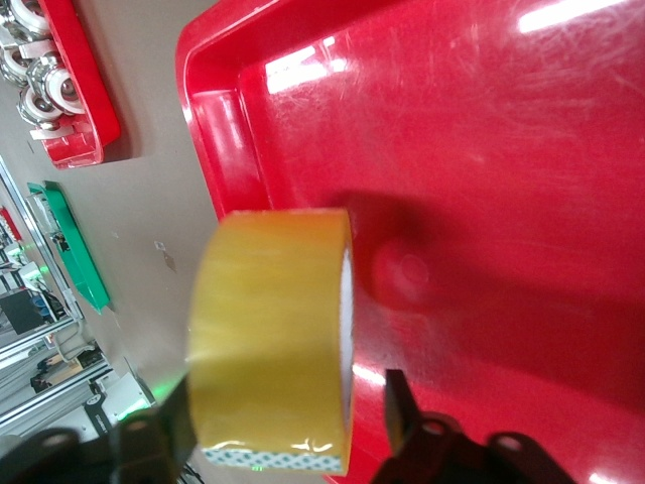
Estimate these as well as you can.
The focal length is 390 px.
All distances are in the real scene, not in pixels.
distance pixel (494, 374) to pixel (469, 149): 4.1 inches
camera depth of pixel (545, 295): 5.8 inches
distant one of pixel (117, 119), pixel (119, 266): pixel (119, 266)
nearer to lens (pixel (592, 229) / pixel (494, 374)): pixel (592, 229)
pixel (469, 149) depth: 5.8 inches
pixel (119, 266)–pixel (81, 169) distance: 7.1 inches
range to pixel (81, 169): 25.0 inches
